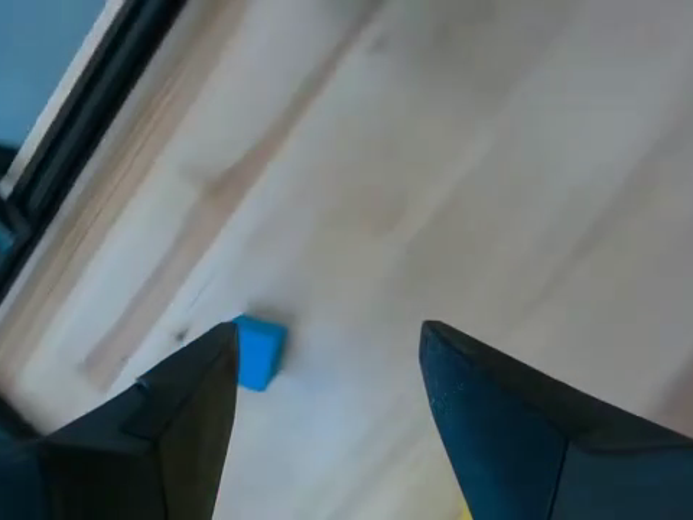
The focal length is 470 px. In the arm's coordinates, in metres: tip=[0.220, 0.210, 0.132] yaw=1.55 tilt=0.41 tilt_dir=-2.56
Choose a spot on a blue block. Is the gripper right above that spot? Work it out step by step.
Blue block: pixel (259, 354)
Spot straight below the gripper: (379, 294)
Gap right in the picture: about -0.058 m
Gap up in the picture: about -0.029 m
Picture right, in the arm's axes = (cos(yaw), sin(yaw)) = (cos(1.55), sin(1.55)) = (0.021, 1.000)
Picture up, in the arm's axes = (-sin(yaw), cos(yaw)) = (-1.000, 0.021)
Move = gap right * picture right + gap up * picture up = -0.058 * (0.021, 1.000) + (-0.029) * (-1.000, 0.021) = (0.028, -0.059) m
New position = tip + move = (0.220, 0.210) + (0.028, -0.059) = (0.248, 0.151) m
Distance to move = sqrt(0.028^2 + (-0.059)^2) = 0.065 m
Lined up (within 0.02 m)? 0.065 >= 0.02, so no
